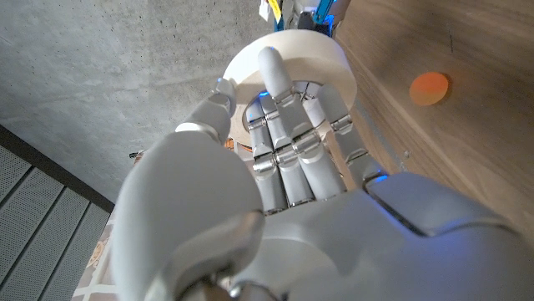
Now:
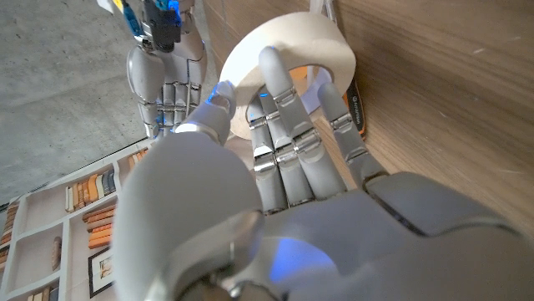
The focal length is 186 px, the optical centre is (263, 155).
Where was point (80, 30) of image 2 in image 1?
[212, 34]
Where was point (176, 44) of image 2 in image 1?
hidden
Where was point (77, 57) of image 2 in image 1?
[204, 55]
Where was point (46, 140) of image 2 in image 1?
[168, 114]
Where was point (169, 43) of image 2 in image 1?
hidden
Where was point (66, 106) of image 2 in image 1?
[186, 91]
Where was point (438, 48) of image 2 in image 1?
out of view
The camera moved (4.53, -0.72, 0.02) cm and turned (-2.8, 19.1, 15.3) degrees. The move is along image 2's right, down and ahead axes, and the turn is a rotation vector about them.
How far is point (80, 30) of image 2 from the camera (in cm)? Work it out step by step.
Match in image 1: (212, 34)
Lens distortion: small, but non-square pixels can throw off triangulation
Depth by eye ≈ 59.8 cm
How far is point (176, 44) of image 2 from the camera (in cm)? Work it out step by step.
Match in image 1: hidden, so can't triangulate
Depth by eye ≈ 24.3 cm
